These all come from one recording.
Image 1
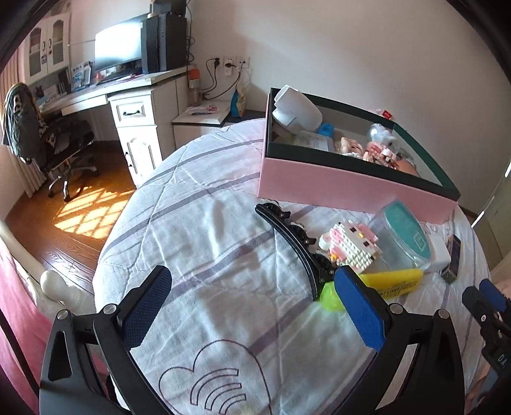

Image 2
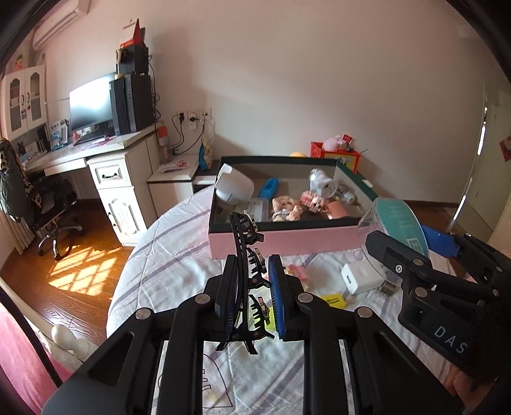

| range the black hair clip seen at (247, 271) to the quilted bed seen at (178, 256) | 17.2 centimetres |
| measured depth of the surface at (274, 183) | 39.1 centimetres |
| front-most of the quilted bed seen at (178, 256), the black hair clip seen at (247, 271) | the black hair clip |
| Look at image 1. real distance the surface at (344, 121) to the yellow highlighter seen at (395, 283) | 31.7 centimetres |
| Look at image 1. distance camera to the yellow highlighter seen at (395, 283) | 10.8 centimetres |
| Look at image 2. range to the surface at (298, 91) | 112.8 centimetres |
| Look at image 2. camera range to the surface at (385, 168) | 145.0 centimetres |
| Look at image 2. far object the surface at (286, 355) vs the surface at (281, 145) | the surface at (281, 145) |
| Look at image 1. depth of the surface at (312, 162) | 15.3 centimetres |
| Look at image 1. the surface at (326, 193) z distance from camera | 17.1 centimetres |
